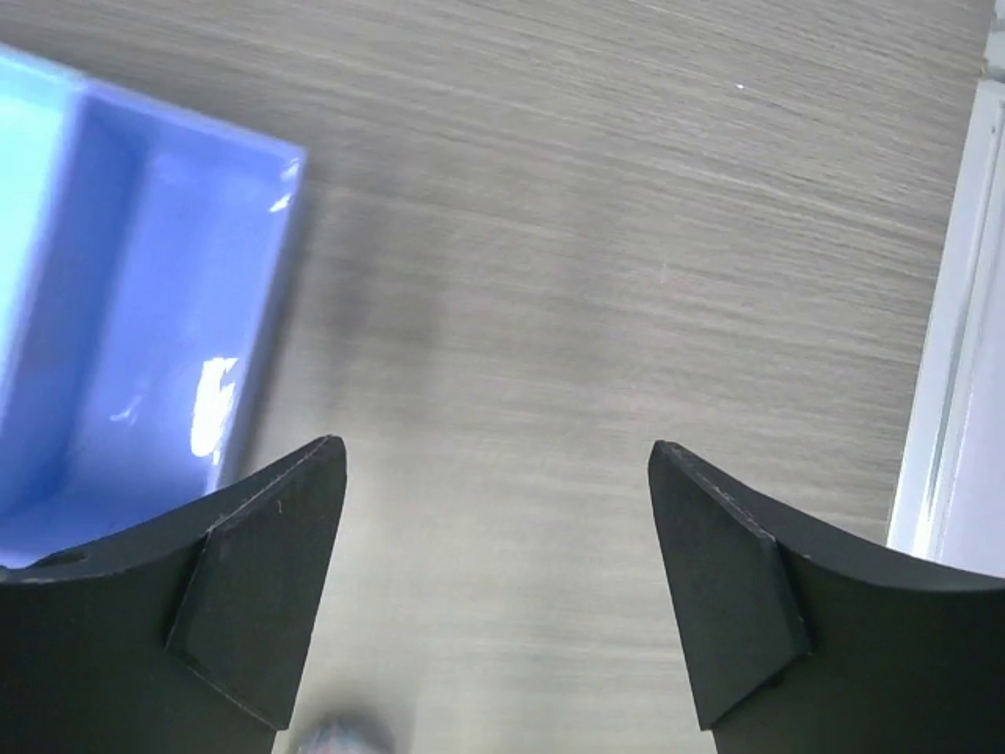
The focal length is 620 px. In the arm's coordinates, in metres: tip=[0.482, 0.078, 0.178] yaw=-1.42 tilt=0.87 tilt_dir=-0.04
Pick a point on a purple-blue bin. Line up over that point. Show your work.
Purple-blue bin: at (145, 270)
Where the gripper would land: (430, 403)
Error right in the picture: about -0.126 m
Error up in the picture: about 0.061 m
Picture right, in the arm's axes = (cos(yaw), sin(yaw)) = (cos(-1.42), sin(-1.42)) = (0.150, -0.989)
Picture up, in the arm's axes = (-sin(yaw), cos(yaw)) = (0.989, 0.150)
Move = error right * picture right + error up * picture up = -0.126 * (0.150, -0.989) + 0.061 * (0.989, 0.150) = (0.041, 0.134) m
Target = tip + move = (0.482, 0.078) + (0.041, 0.134) = (0.523, 0.212) m
Length of the move = sqrt(0.041^2 + 0.134^2) = 0.140 m
Lined up already (within 0.02 m)? 0.140 >= 0.02, so no
